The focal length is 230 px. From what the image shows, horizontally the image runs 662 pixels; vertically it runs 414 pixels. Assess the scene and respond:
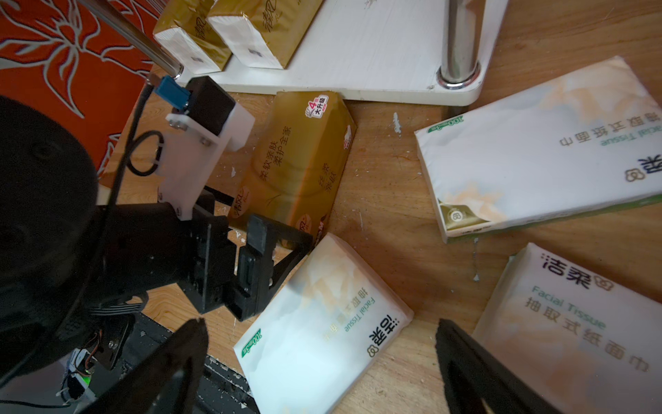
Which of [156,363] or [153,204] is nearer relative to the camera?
[156,363]

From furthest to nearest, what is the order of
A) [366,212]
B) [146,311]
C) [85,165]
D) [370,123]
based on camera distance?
[146,311]
[370,123]
[366,212]
[85,165]

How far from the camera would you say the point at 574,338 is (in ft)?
0.40

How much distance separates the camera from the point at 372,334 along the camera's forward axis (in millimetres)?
165

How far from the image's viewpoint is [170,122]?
168mm

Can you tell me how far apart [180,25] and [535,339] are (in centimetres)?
44.9

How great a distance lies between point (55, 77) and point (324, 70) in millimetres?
733

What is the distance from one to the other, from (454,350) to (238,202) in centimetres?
21.3

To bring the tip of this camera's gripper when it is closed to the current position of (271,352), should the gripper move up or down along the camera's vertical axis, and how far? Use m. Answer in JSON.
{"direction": "down", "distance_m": 0.065}

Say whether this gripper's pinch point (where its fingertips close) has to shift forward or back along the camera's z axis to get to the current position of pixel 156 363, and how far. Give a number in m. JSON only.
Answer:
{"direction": "back", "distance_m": 0.026}

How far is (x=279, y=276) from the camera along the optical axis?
0.600 ft

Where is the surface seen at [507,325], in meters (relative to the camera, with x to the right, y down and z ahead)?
(0.107, 0.068, 0.136)

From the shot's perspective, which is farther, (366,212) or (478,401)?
(366,212)

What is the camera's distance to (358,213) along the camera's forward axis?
0.26 m

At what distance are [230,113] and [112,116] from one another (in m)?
0.73

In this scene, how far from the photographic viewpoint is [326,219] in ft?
0.87

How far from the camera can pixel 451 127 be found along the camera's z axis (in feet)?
0.61

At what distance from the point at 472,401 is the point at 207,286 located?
154mm

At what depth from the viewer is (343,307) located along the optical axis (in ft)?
0.58

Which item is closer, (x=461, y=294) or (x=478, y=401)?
(x=478, y=401)

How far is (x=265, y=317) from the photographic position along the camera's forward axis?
0.669 ft

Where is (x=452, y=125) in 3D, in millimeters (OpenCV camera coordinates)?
(103, -57, 186)

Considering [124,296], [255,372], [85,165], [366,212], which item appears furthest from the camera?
[366,212]

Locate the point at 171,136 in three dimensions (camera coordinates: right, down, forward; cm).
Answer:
(-11.6, -4.6, 17.5)

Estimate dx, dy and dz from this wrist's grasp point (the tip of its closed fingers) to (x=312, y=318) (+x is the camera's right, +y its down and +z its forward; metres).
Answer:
(-0.010, 0.036, 0.089)

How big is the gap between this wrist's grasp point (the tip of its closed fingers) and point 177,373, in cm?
5.3

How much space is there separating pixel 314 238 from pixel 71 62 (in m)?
0.80
